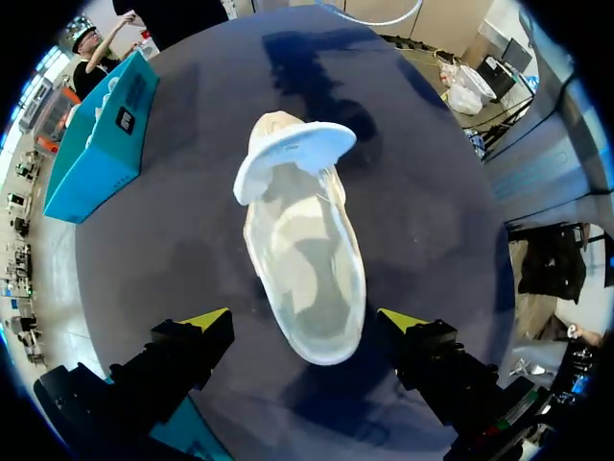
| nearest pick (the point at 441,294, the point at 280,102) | the point at 441,294 |
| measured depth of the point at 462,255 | 9.6 inches |
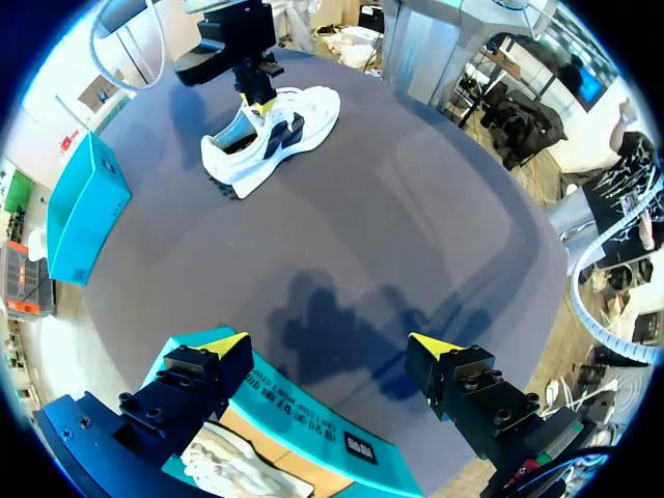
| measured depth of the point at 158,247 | 12.9 inches |
